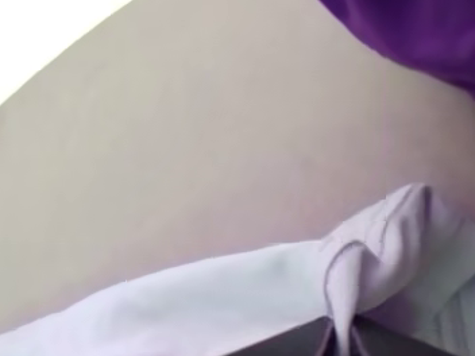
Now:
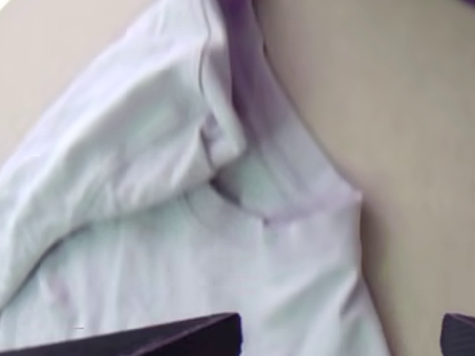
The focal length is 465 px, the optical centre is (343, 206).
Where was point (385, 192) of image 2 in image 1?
out of view
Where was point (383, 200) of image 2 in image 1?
out of view
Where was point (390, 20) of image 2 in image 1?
out of view
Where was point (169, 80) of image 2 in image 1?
out of view
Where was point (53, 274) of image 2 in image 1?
out of view
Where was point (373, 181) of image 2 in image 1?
out of view
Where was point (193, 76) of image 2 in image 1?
out of view
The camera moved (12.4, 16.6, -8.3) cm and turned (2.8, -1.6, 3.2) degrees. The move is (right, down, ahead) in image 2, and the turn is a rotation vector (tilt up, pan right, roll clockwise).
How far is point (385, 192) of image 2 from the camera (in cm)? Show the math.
In image 1: out of view, so can't triangulate
Estimated depth ≈ 22.7 cm
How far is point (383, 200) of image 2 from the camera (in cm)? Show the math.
In image 1: out of view, so can't triangulate
Estimated depth ≈ 22.6 cm
